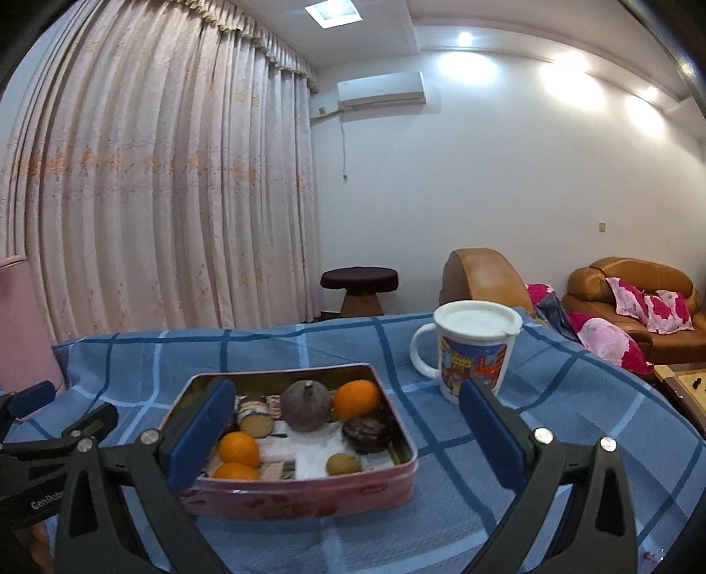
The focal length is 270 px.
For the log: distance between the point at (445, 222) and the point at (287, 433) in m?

2.3 meters.

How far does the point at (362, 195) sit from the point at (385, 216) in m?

0.3 meters.

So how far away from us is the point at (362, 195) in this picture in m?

2.4 meters.

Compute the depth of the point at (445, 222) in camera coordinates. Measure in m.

2.2 meters.

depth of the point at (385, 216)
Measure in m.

2.4 meters.

